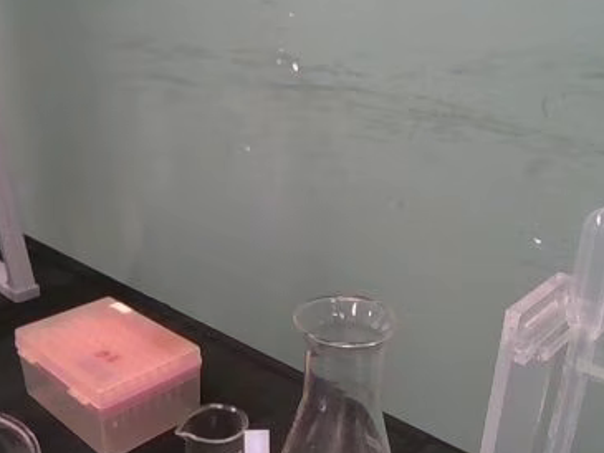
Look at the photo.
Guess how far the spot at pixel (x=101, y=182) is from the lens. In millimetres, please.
Approximately 1158 mm.
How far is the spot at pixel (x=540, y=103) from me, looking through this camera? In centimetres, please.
Approximately 61.8 cm.
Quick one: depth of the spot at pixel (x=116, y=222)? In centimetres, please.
Approximately 115.6 cm.
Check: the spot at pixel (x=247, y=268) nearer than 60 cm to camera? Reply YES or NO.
NO.
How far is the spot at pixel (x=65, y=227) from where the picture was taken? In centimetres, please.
Approximately 129.7 cm.
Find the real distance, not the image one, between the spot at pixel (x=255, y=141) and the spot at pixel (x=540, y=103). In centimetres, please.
Approximately 37.6 cm.
